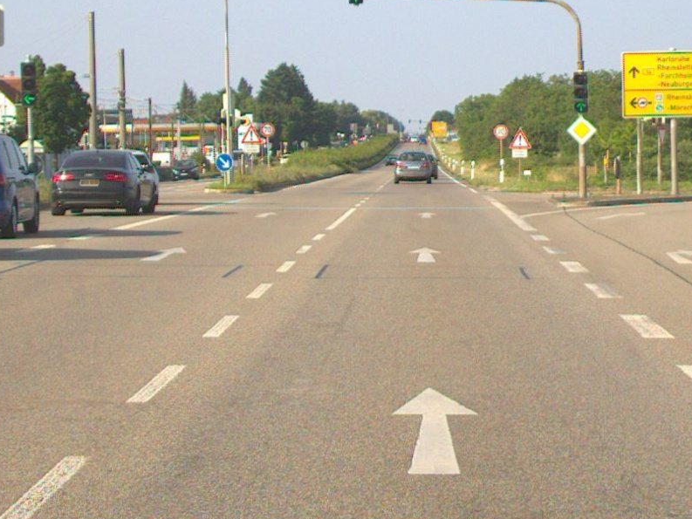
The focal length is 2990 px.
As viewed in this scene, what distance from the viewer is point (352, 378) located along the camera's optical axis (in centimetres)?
1910

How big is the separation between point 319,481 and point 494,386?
5.16 m

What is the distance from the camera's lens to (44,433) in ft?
50.5

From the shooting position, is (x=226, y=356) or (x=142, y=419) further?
(x=226, y=356)

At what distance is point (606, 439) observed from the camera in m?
15.1

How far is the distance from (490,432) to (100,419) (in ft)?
7.13

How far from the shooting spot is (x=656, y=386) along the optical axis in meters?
18.4

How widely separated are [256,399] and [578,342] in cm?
555

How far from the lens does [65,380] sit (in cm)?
1871

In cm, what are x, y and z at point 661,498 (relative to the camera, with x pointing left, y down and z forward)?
(-132, 100, 1258)

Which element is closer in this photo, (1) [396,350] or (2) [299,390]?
(2) [299,390]

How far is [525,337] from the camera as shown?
75.0 feet

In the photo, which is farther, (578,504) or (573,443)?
(573,443)

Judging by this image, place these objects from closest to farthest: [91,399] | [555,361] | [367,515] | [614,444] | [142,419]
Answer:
[367,515] < [614,444] < [142,419] < [91,399] < [555,361]

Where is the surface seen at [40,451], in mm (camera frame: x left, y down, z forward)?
(1447, 904, 14254)

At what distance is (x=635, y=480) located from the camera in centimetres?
1324

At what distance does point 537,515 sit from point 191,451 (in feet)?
9.24

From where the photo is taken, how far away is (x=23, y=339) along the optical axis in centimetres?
2233

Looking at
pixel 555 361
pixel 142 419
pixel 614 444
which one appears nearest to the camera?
pixel 614 444

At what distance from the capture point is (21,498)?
497 inches

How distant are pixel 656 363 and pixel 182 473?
7378mm

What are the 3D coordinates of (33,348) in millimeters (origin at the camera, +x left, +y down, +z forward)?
(2223, 630, 21378)

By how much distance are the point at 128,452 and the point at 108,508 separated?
6.93 feet
